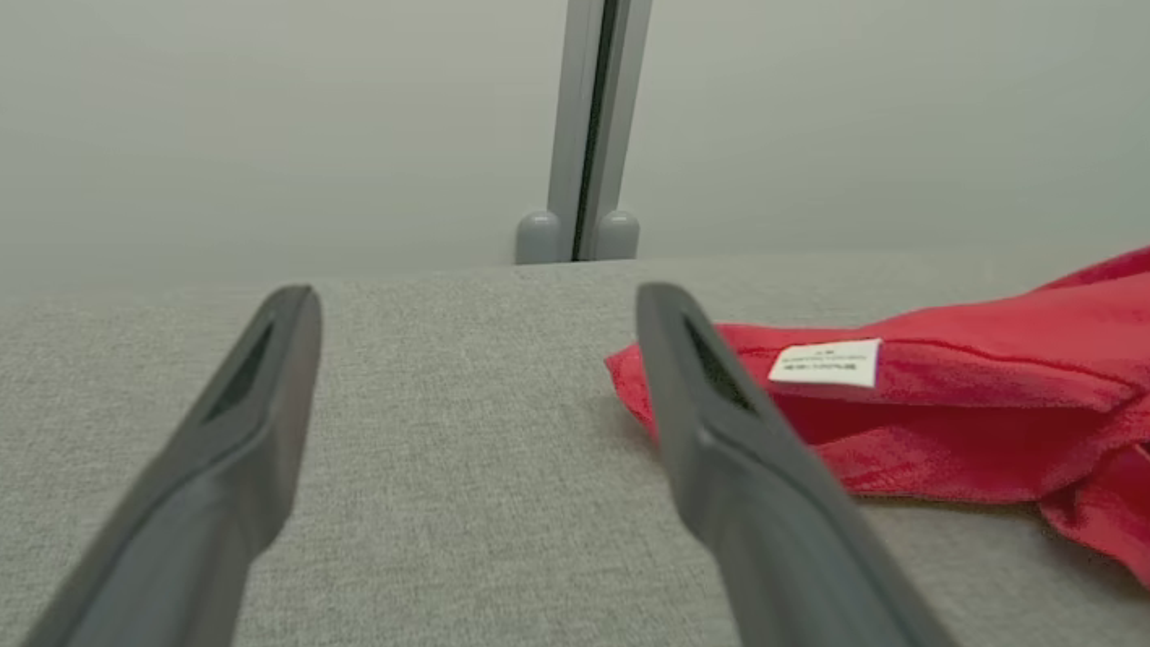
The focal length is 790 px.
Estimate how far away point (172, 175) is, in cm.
63.8
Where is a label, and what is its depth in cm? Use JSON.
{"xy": [824, 364], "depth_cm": 23.4}
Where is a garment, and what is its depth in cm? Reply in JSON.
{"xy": [999, 394], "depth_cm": 21.4}
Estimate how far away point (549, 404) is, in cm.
27.5
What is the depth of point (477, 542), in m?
0.22
